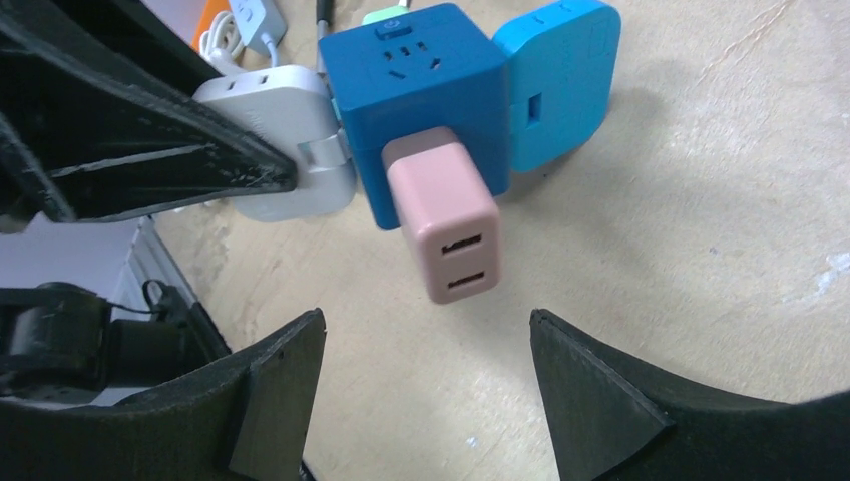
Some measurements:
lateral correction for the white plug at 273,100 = left
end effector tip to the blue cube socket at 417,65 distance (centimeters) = 8.7
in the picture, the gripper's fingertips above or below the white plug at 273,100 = below
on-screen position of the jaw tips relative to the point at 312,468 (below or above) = above
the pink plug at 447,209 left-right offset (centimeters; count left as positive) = -0.6
